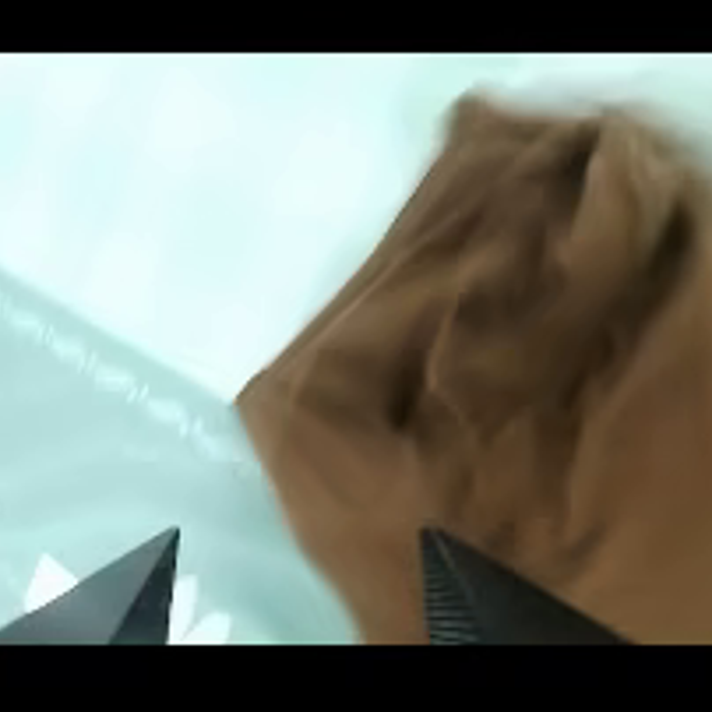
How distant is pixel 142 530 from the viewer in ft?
1.140

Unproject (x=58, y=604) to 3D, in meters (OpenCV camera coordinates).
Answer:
(-0.054, 0.045, 0.141)

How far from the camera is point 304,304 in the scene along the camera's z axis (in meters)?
0.315

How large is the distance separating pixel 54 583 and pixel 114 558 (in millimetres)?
43

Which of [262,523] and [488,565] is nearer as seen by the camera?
[488,565]

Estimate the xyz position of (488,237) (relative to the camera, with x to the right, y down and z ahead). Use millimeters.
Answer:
(45, -40, 282)

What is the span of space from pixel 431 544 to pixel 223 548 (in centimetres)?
15.9

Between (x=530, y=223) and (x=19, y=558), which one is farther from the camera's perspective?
(x=19, y=558)

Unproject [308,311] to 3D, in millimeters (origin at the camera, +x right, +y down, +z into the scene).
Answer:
(-19, -17, 314)

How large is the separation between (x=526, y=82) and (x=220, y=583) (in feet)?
0.719

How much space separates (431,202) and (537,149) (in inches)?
1.52

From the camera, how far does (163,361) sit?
1.153 feet

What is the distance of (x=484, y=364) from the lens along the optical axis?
28.0 centimetres

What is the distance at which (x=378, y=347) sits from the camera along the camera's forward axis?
0.290 meters

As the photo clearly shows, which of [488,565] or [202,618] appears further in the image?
[202,618]

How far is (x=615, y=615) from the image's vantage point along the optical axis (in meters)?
0.266

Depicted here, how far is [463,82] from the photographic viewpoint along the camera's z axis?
0.292 m

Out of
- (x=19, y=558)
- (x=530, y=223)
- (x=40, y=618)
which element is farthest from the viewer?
(x=19, y=558)

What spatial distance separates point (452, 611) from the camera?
6.73 inches

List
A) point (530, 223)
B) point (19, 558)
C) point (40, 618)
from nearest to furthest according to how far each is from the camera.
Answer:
1. point (40, 618)
2. point (530, 223)
3. point (19, 558)

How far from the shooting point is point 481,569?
0.167m

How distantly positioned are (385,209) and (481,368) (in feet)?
0.229

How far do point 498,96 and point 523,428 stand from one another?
113 mm
